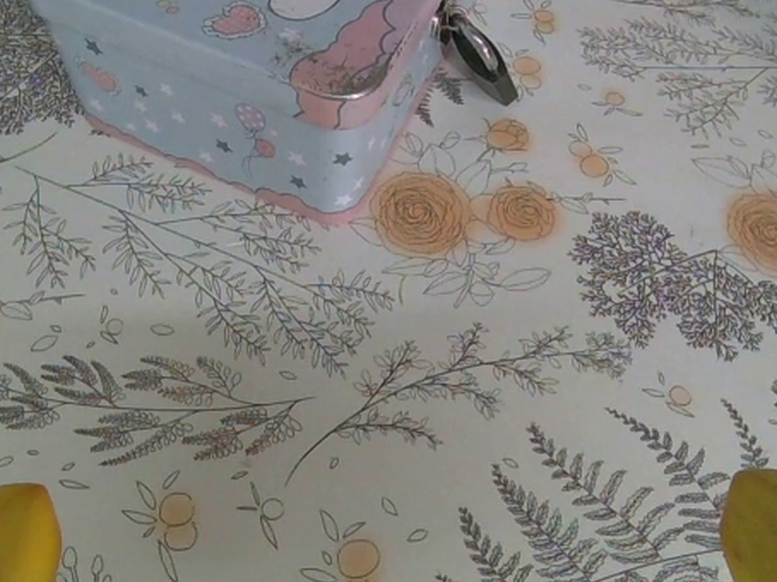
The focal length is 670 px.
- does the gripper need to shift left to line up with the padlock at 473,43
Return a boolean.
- False
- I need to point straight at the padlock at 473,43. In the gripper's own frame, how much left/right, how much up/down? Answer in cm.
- To line the gripper up with the padlock at 473,43 in its own frame, it should move 3.6cm to the right and 3.7cm up.
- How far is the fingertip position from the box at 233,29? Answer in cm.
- Distance from the claw tips to the box at 233,29 is estimated at 16.1cm.
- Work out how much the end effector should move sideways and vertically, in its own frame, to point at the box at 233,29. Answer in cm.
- The sideways and vertical offset from the gripper's axis to the box at 233,29 is 4.6cm to the left and 4.8cm up.
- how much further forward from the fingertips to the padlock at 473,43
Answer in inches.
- The padlock at 473,43 lies ahead of the gripper tips, along the gripper axis, by 8.0in.
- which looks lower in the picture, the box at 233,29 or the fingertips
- The fingertips are lower in the picture.
